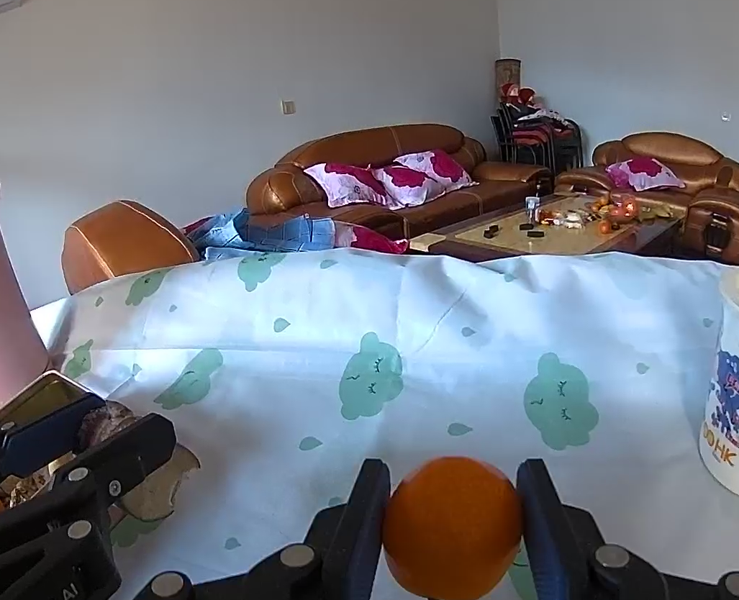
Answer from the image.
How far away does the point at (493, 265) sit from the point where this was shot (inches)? 12.3 inches
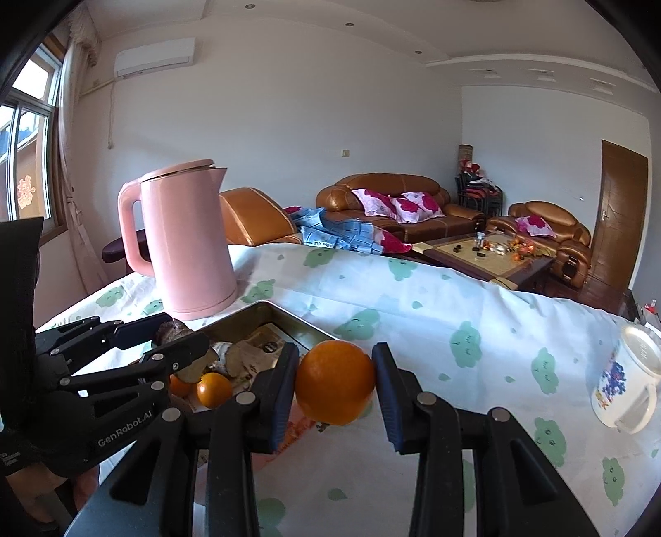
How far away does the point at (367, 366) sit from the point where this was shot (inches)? 4.2 inches
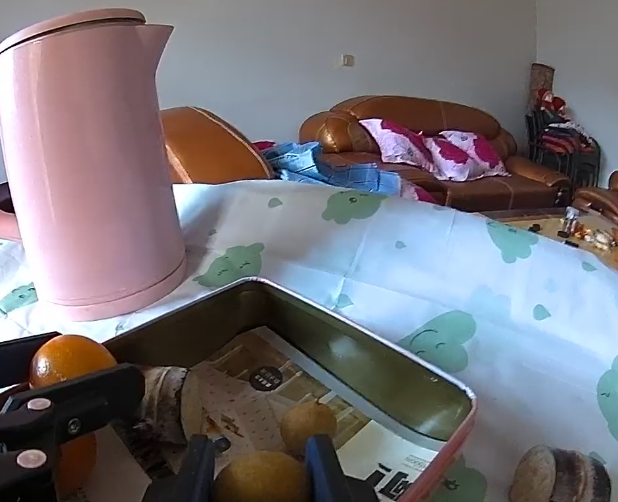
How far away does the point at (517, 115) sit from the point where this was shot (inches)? 144.2 inches
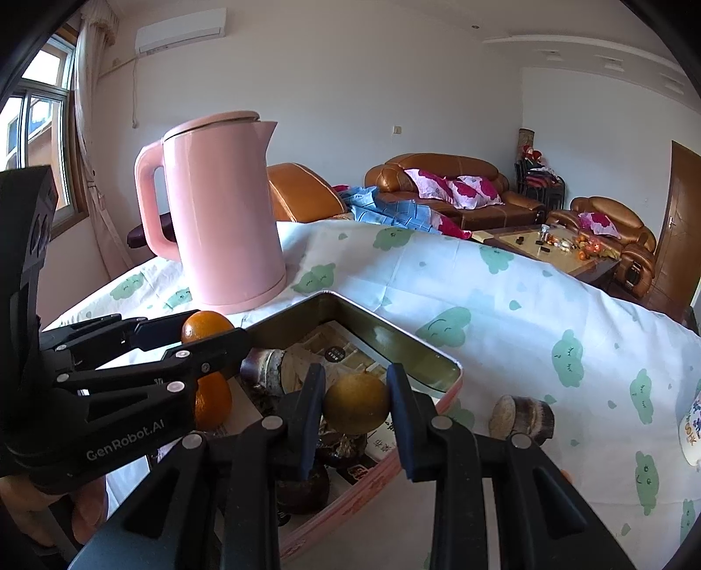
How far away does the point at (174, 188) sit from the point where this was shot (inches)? 9.3 inches
